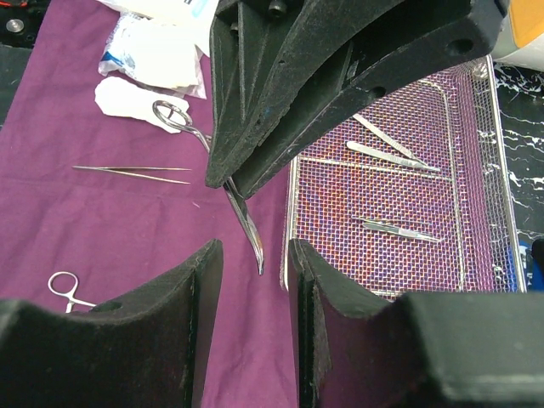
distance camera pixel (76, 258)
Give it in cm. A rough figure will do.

35 cm.

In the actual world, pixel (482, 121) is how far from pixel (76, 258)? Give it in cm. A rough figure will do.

Roughly 51 cm in a straight line.

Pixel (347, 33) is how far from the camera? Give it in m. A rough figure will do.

Looks like 0.11 m.

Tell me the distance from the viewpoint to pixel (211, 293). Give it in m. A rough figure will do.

The depth is 0.12 m.

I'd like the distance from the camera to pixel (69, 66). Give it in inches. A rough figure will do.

16 in or so.

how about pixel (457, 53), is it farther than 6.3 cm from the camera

yes

